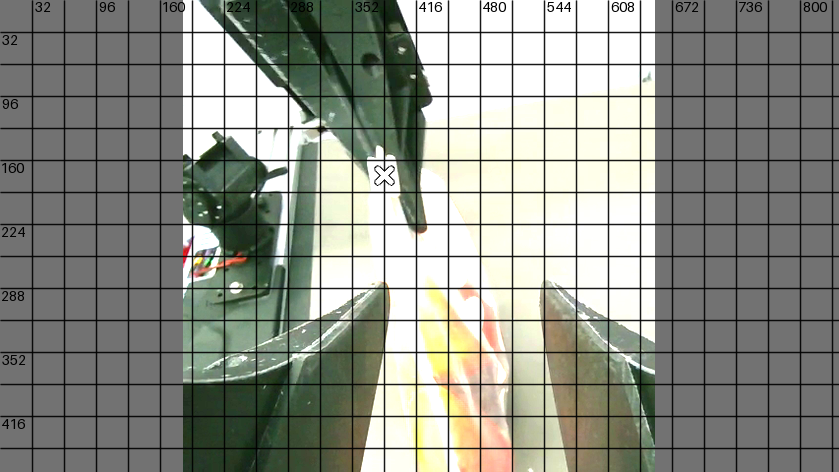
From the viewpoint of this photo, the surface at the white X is 150 mm away.
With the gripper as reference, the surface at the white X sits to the left.
